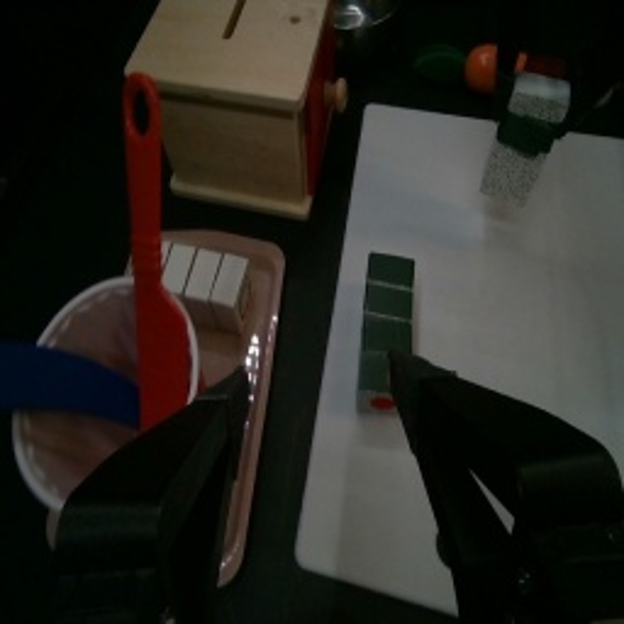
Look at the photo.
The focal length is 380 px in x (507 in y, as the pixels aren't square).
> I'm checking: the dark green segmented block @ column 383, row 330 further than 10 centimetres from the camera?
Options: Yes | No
Yes
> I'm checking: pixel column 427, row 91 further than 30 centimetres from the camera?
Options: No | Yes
Yes
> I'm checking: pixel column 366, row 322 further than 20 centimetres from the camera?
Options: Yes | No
Yes
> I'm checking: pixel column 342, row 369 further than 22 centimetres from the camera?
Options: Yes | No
Yes
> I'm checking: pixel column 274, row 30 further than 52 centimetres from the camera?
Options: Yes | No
No
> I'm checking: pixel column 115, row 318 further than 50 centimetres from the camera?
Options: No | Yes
No
